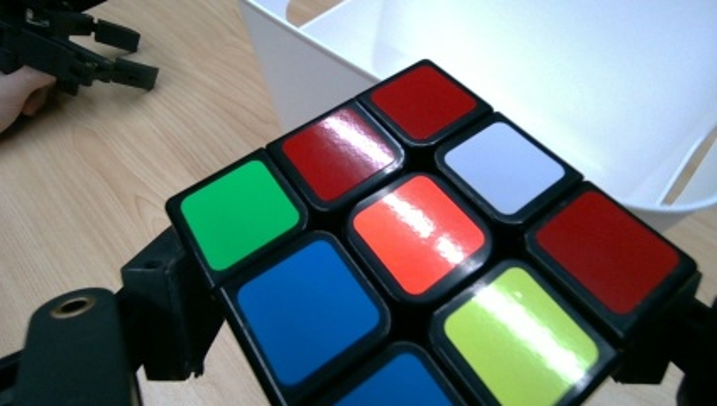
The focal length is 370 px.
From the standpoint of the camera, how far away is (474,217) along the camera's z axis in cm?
7.0

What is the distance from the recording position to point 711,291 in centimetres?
24.5

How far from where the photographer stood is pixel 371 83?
0.156 meters

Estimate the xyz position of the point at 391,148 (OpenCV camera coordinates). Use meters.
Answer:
(0.007, -0.012, 0.079)

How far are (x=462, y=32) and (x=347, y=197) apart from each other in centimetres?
29.7

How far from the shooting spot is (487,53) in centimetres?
31.1

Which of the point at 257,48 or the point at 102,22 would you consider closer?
the point at 257,48

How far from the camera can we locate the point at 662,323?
0.065 m

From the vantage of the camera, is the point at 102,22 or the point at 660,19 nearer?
the point at 660,19

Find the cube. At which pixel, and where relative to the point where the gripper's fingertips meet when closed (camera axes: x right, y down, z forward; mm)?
(423,235), offset (3, 0, -44)

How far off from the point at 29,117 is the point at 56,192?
0.116 m

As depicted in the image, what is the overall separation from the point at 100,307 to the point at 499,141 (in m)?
0.083

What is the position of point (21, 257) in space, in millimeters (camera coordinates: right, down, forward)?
(-261, 43, 283)

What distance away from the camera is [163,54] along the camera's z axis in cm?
41.4

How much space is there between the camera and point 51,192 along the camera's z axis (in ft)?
1.038

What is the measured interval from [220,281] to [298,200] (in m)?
0.021

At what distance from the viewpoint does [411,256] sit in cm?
6.7

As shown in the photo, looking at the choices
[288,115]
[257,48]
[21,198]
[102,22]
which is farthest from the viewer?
[102,22]
